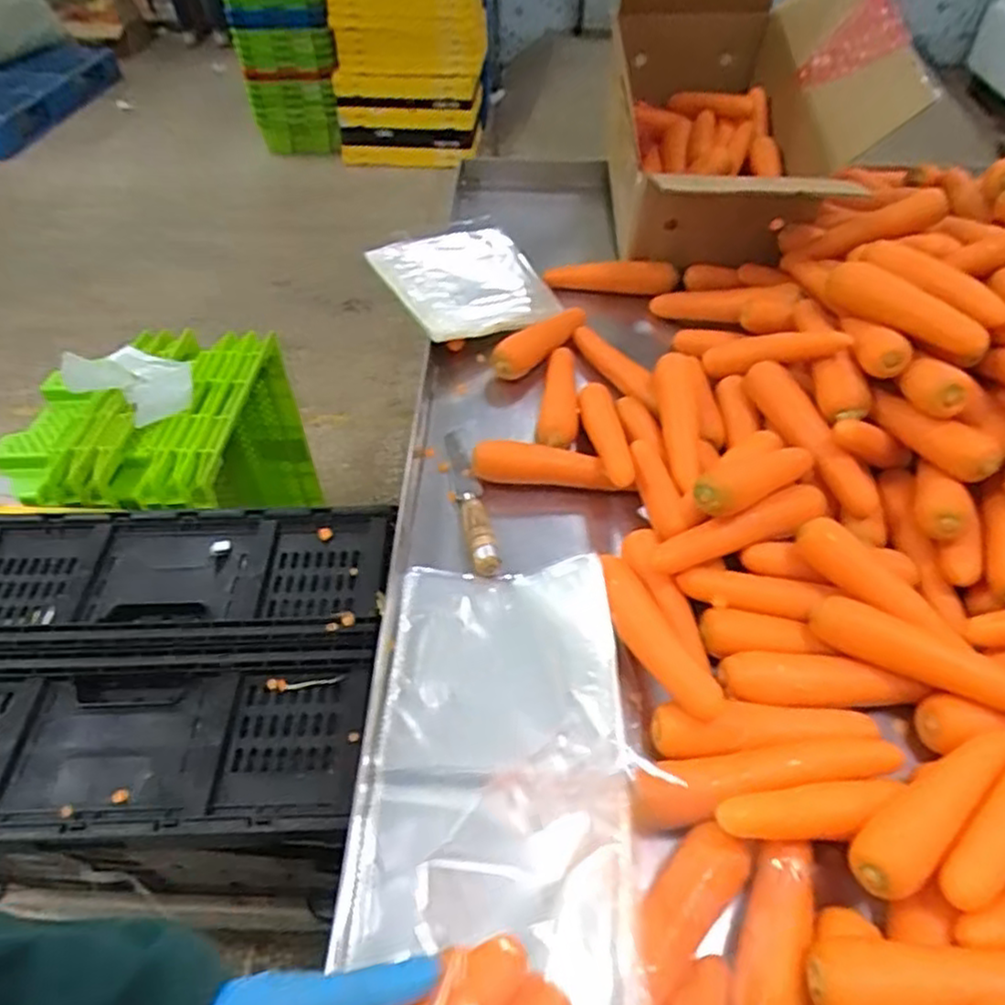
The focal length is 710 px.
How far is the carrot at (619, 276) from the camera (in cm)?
100.7
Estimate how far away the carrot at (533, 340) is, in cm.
88.6
